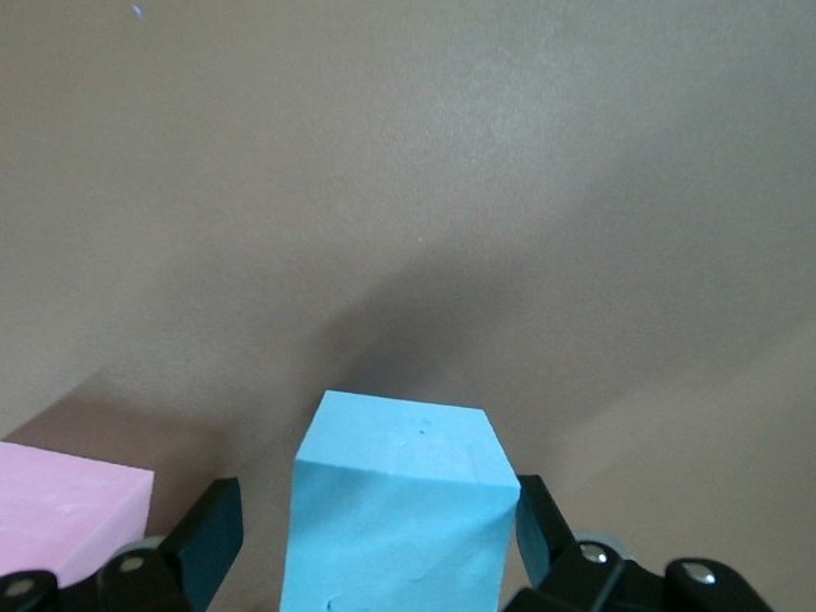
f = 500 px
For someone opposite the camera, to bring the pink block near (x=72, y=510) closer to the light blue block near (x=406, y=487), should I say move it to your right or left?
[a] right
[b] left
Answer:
b
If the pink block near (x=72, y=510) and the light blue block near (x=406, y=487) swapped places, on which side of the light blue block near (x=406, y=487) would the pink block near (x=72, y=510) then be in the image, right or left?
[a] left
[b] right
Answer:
b
